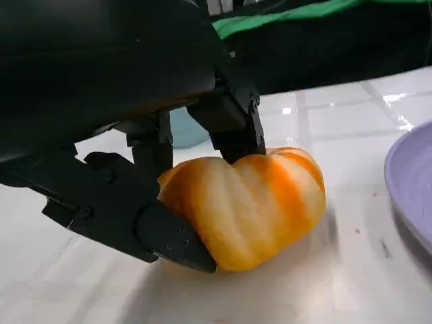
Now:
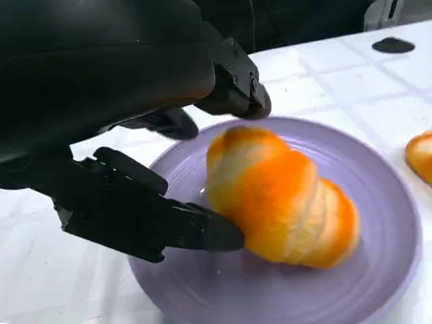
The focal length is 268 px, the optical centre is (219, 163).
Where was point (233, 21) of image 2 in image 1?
[407, 40]
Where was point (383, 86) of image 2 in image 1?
out of view
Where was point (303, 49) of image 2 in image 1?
out of view
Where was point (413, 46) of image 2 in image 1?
out of view
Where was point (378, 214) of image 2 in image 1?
out of view
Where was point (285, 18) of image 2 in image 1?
out of view
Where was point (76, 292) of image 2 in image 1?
[314, 301]
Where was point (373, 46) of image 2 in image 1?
out of view
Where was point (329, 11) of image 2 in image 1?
out of view
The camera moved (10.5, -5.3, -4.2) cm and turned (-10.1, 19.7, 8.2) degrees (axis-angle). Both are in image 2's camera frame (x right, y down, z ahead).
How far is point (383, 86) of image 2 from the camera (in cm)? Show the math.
In image 1: out of view, so can't triangulate
Estimated depth ≈ 32.5 cm
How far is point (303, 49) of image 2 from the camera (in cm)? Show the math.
In image 1: out of view, so can't triangulate
Estimated depth ≈ 44.4 cm
